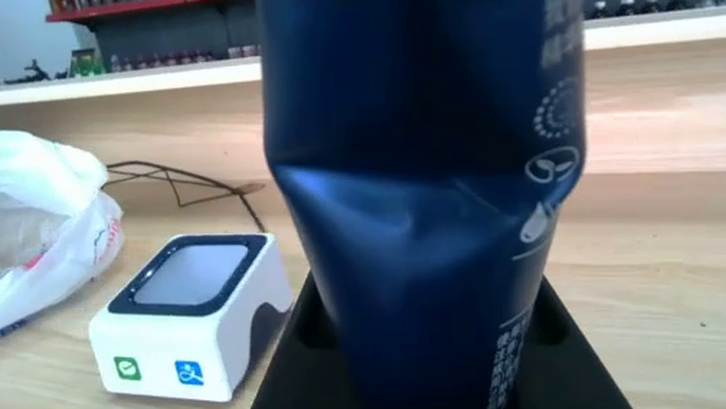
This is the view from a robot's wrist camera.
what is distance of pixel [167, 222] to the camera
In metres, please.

Roughly 0.618 meters

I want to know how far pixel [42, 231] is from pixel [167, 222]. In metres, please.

Roughly 0.136 meters

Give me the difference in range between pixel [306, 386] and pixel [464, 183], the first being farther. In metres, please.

Roughly 0.021 meters

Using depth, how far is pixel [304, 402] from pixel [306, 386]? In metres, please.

Roughly 0.003 meters

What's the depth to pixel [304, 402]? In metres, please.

Roughly 0.071 meters

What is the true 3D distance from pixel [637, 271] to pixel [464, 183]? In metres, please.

Roughly 0.374 meters

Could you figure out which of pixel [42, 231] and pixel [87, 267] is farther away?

Pixel [42, 231]

